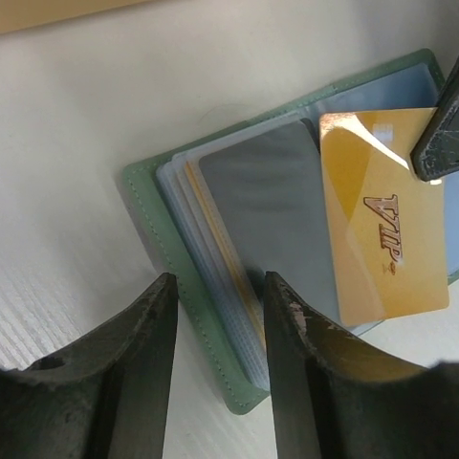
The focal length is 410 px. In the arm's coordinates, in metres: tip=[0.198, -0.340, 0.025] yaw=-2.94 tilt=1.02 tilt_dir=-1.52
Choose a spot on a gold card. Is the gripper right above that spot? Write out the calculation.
Gold card: at (383, 205)
Going straight down, the gripper lands at: (219, 282)
Error right in the picture ≈ 0.070 m
Error up in the picture ≈ 0.032 m
Picture right, in the arm's axes = (cos(yaw), sin(yaw)) = (cos(-2.94), sin(-2.94)) = (-0.980, -0.200)
Picture up, in the arm's axes = (-sin(yaw), cos(yaw)) = (0.200, -0.980)
Move = error right × picture right + error up × picture up = 0.070 × (-0.980, -0.200) + 0.032 × (0.200, -0.980) = (-0.062, -0.045) m
New position = tip + move = (0.198, -0.340) + (-0.062, -0.045) = (0.136, -0.385) m
Distance to move = √((-0.062)² + (-0.045)²) = 0.077 m
Lined up (within 0.02 m)? 0.077 ≥ 0.02, so no
